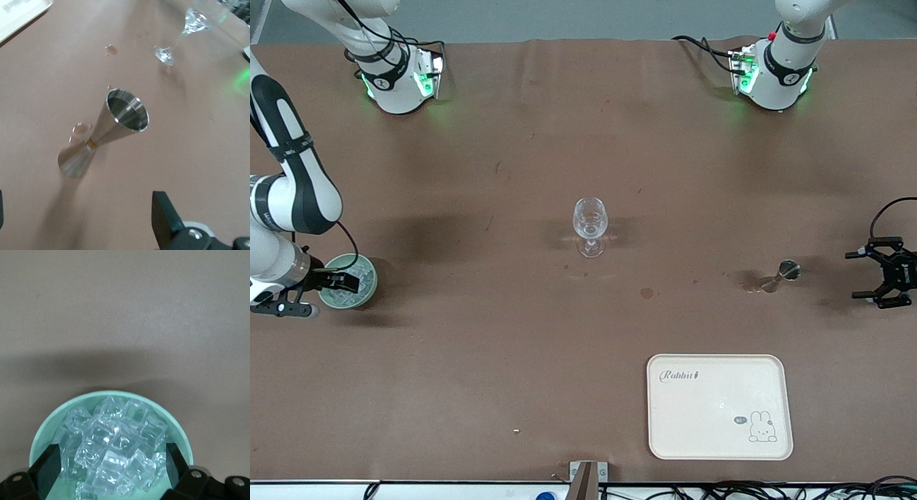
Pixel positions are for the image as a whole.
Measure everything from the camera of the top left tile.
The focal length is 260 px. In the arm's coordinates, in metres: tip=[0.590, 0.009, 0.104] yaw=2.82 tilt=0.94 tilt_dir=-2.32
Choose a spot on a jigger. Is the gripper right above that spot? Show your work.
Jigger: at (107, 133)
Where the gripper would land: (26, 247)
Offset right in the image ≈ 0.036 m
Offset up in the image ≈ 0.081 m
Image right, in the arm's axes = (cos(yaw), sin(yaw)) = (cos(2.82), sin(2.82)) = (-0.949, 0.316)
Image up, in the arm's axes = (-sin(yaw), cos(yaw)) = (-0.316, -0.949)
Move = offset right · image right + offset up · image up = 0.036 · (-0.949, 0.316) + 0.081 · (-0.316, -0.949) = (-0.060, -0.065) m
New position = tip + move = (0.590, 0.009) + (-0.060, -0.065) = (0.530, -0.056) m
Distance to move = √((-0.060)² + (-0.065)²) = 0.088 m
Lined up (within 0.02 m)? 0.088 ≥ 0.02, so no
